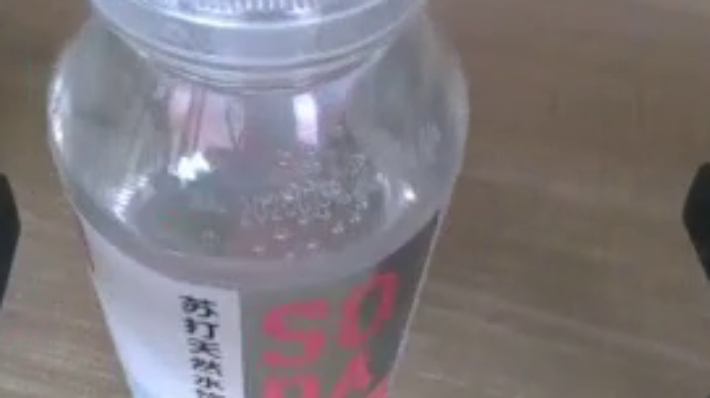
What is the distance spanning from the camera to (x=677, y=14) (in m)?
0.36

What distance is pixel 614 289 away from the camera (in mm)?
294

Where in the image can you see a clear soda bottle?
(258, 221)

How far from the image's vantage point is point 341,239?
0.11 meters

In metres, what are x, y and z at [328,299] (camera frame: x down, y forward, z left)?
(0.014, 0.116, 0.004)

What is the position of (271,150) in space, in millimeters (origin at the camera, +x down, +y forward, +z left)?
(-6, 101, 10)

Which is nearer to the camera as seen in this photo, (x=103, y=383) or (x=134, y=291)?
(x=134, y=291)

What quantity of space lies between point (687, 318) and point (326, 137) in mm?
223

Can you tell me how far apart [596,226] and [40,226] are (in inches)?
7.56

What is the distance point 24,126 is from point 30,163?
17mm

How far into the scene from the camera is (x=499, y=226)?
11.92 inches

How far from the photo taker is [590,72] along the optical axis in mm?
343

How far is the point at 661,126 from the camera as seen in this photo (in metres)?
0.33

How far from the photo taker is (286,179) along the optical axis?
0.10 m

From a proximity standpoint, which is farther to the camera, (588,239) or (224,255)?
(588,239)

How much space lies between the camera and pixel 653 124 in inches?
13.07

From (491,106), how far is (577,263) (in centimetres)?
7.0
